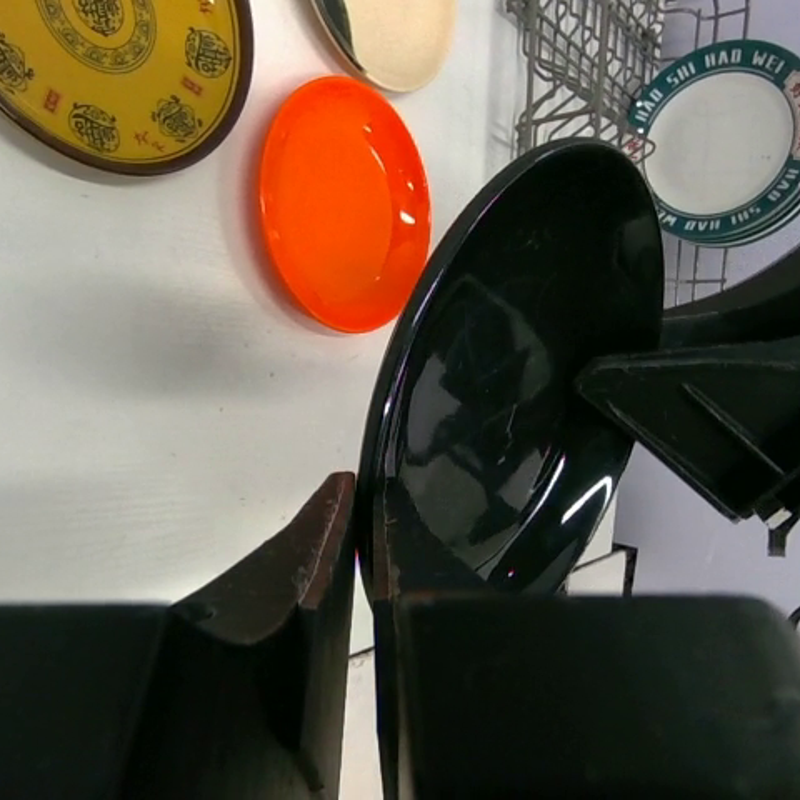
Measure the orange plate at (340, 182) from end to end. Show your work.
Physical size: about 14.9 cm
Edge pixels: (344, 77), (344, 330)
Size in pixels = 330 - 77 = 253 px
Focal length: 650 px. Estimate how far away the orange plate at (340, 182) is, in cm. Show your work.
Distance = focal length * physical size / size in pixels = 650 * 14.9 / 253 = 38.3 cm
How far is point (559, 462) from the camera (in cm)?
23.4
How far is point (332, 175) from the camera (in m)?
0.396
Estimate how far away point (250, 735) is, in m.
0.061
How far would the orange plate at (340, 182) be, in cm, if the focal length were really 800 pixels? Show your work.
Distance = focal length * physical size / size in pixels = 800 * 14.9 / 253 = 47.1 cm
